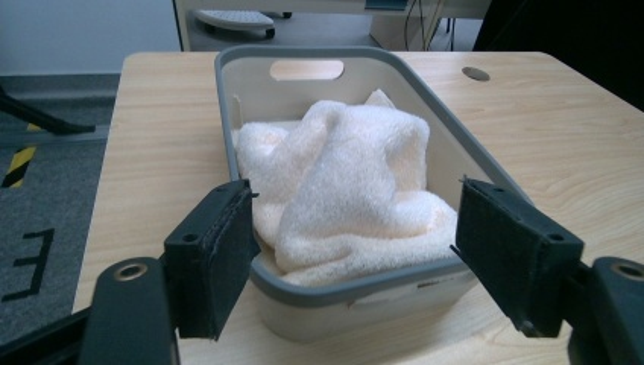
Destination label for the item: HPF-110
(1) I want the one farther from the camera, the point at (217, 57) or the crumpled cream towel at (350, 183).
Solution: The point at (217, 57) is more distant.
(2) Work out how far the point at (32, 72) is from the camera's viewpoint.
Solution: Estimated at 1270 millimetres.
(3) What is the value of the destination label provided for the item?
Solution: The destination label is HPF-110.
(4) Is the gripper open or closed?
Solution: The gripper is open
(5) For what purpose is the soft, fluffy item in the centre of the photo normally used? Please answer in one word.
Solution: Drying
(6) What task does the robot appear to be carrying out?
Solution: Handling a towel in a bin
